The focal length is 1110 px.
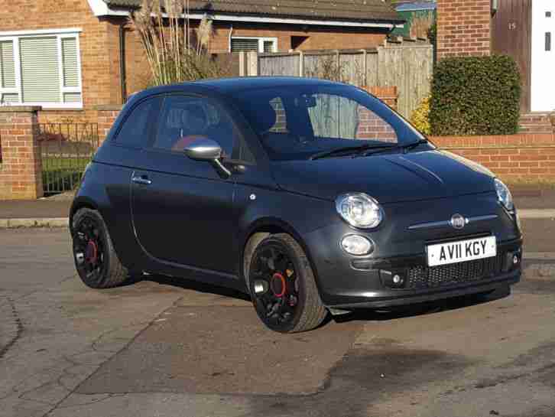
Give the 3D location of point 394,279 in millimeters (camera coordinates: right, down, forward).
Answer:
(727, 440, 6887)

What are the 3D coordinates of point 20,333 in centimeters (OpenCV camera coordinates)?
(-180, 87, 779)

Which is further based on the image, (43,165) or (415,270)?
(43,165)

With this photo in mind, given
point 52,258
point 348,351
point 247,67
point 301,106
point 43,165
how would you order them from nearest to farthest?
point 348,351 < point 301,106 < point 52,258 < point 43,165 < point 247,67

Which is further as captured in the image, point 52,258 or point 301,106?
point 52,258

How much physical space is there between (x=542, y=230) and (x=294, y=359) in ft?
18.9

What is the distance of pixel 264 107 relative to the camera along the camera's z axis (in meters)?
7.97

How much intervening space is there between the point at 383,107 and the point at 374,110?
0.15 m

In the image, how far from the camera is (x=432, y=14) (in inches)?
1629

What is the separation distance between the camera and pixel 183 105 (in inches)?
332

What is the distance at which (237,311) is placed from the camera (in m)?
8.19

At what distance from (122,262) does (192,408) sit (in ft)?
10.9

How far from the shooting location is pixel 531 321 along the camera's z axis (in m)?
7.49

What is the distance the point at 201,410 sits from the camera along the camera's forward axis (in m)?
5.76

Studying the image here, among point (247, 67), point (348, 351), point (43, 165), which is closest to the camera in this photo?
point (348, 351)

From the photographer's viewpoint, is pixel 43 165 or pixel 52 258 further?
pixel 43 165

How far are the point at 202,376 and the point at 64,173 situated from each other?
11.3 m

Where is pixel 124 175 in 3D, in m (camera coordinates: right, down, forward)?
(-1.20, -0.26, 8.73)

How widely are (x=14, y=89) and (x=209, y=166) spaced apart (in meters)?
19.2

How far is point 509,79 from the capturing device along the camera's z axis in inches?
621

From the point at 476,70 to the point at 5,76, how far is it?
1401cm

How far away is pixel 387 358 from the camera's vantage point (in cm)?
665

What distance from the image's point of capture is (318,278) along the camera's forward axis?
7.00 metres
